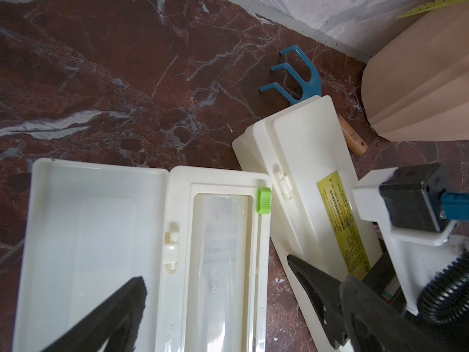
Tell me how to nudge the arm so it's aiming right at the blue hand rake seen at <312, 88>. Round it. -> Right: 10 cm / up: 6 cm.
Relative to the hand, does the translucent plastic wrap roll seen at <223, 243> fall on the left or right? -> Left.
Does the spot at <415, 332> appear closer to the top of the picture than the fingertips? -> No.
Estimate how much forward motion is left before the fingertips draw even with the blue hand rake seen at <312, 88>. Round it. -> Approximately 24 cm.
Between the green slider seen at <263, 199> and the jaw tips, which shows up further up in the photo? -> The green slider seen at <263, 199>.
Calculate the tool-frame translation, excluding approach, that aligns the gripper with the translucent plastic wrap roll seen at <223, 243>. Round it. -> Left: 2 cm / down: 4 cm.
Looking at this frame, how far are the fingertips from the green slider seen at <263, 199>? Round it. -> Approximately 8 cm.
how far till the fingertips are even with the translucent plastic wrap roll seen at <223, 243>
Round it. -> Approximately 7 cm.
